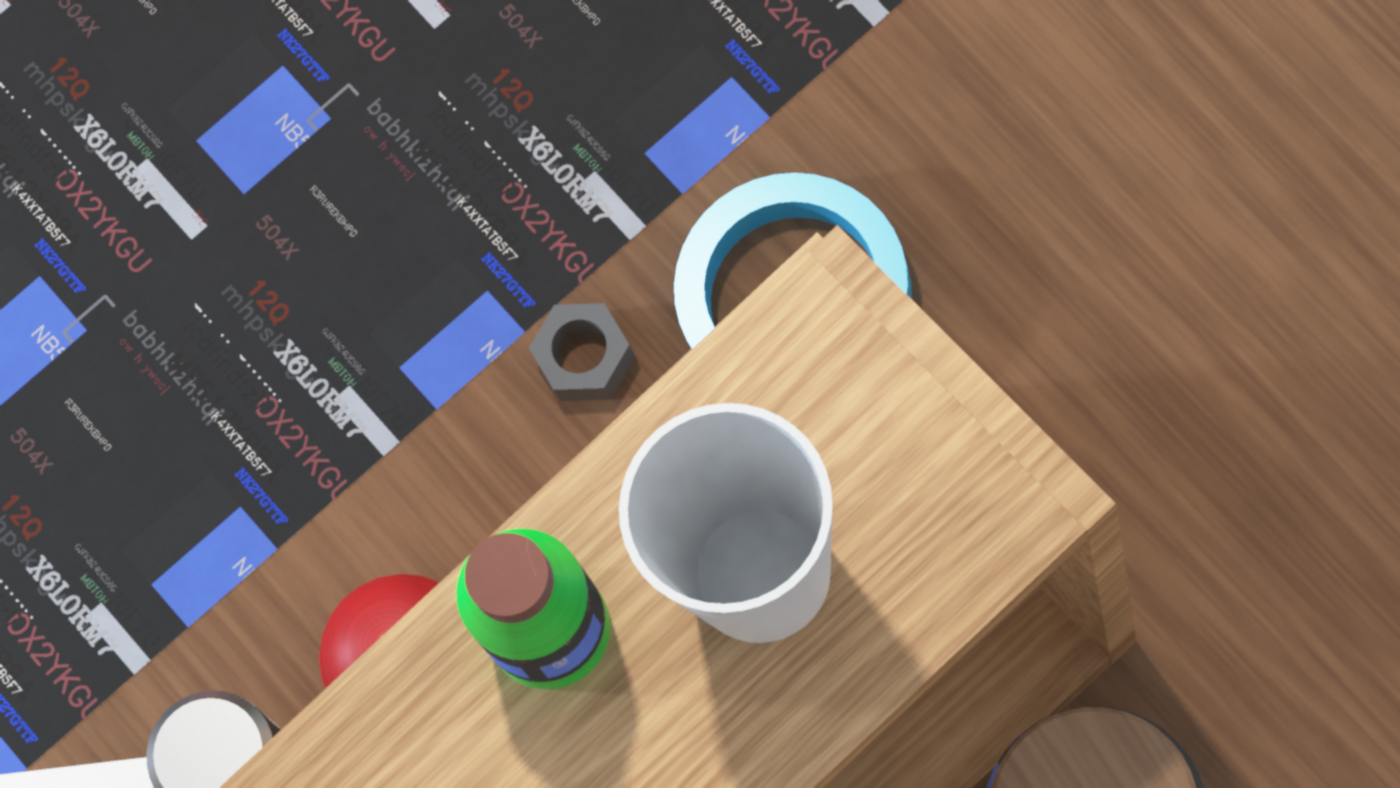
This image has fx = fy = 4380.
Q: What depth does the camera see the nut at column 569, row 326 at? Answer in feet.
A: 6.3
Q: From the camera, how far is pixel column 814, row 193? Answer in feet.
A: 6.3
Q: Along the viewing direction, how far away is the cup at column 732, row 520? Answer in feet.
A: 5.4
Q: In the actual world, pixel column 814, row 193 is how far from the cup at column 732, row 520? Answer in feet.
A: 1.0
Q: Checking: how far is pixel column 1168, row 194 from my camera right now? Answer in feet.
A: 6.3
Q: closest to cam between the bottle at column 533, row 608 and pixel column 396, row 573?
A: bottle at column 533, row 608
